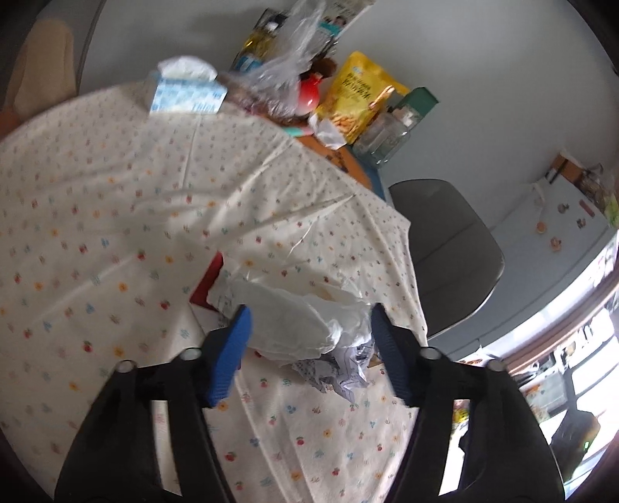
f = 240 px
<question>The printed paper near (341, 371) — depth?
a) 8 centimeters b) 14 centimeters c) 5 centimeters</question>
<answer>b)</answer>
<question>What depth does the camera see the tissue near (293, 309) at?
a) 14 centimeters b) 8 centimeters c) 25 centimeters d) 4 centimeters</question>
<answer>a)</answer>
<question>Depth to the point at (441, 231), please.
a) 100 centimeters b) 67 centimeters</question>
<answer>b)</answer>
<question>distance from camera to the point at (326, 190)?
a) 41 centimeters b) 64 centimeters</question>
<answer>a)</answer>
<question>Please report the distance between the lens and the point at (306, 377).
a) 28 centimeters b) 16 centimeters</question>
<answer>b)</answer>
